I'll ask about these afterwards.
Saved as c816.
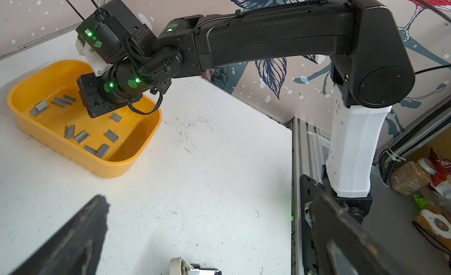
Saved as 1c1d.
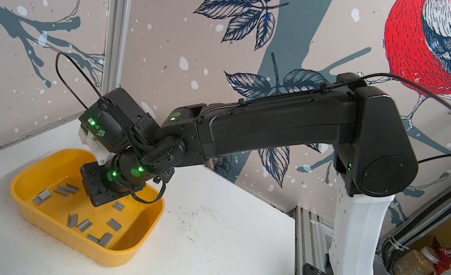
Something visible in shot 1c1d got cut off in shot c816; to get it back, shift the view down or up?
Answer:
up
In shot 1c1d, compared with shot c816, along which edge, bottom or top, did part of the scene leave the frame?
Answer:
bottom
